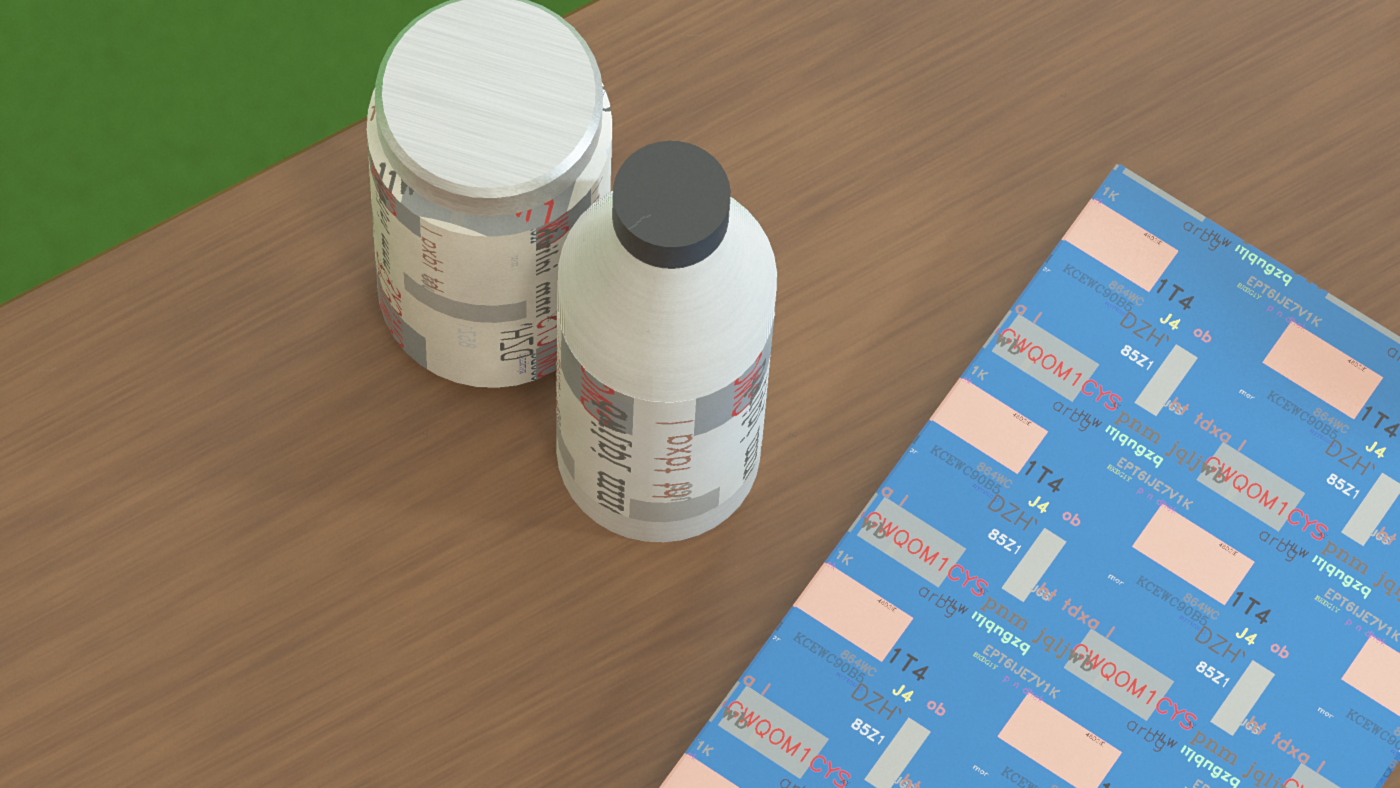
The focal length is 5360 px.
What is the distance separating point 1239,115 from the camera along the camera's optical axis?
5.102ft

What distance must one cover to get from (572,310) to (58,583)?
0.612ft

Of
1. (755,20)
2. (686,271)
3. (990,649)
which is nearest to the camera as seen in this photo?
(686,271)

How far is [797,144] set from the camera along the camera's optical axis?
1.55 m

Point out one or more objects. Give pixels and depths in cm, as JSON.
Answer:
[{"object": "bottle", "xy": [663, 348], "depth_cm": 138.5}]

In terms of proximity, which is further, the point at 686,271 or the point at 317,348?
the point at 317,348

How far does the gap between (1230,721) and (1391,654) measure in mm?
49

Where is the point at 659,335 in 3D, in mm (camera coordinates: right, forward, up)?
(-10, 1383, 15)

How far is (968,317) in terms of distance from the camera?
152.7cm

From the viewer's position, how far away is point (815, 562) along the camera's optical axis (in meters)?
1.50

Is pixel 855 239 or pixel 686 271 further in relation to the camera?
pixel 855 239

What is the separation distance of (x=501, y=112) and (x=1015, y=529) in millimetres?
190

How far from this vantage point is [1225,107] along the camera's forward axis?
1.56m

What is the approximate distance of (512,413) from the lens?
4.957 feet

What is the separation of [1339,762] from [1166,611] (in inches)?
2.47

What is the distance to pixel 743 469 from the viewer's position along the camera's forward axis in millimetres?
1477

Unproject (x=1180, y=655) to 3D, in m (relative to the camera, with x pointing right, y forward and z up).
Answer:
(0.131, 1.462, -0.071)

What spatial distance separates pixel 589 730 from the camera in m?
1.47
